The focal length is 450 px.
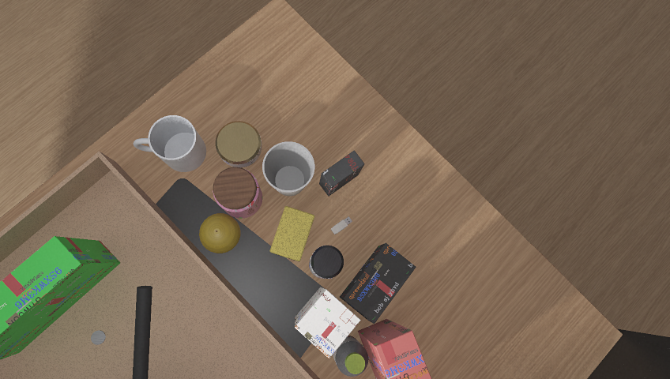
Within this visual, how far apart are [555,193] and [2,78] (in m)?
2.143

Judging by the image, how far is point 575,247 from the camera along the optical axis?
173.3cm

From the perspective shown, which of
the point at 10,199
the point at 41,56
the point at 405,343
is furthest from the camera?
the point at 41,56

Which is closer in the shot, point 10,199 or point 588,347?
point 588,347

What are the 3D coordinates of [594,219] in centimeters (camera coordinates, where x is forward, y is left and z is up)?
(176.1, -101.1, -11.5)

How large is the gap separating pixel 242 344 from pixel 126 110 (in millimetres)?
1221

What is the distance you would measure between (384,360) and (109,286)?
509 millimetres

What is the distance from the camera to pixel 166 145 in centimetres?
86.7

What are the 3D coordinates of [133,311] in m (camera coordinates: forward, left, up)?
(0.806, 0.360, -0.218)

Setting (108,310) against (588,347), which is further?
(588,347)

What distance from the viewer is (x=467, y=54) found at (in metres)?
1.854

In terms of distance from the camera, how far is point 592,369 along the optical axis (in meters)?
0.854

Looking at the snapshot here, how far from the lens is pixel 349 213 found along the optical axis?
874mm

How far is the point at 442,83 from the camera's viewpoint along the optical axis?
71.64 inches

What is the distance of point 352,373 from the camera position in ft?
2.268

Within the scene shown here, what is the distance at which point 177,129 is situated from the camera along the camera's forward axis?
2.791 ft

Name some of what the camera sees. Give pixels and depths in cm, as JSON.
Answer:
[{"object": "coin", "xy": [98, 337], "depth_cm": 79.1}, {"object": "box", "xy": [325, 321], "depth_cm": 65.0}, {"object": "cup", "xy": [288, 167], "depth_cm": 87.8}]

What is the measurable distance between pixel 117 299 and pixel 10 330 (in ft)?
0.575
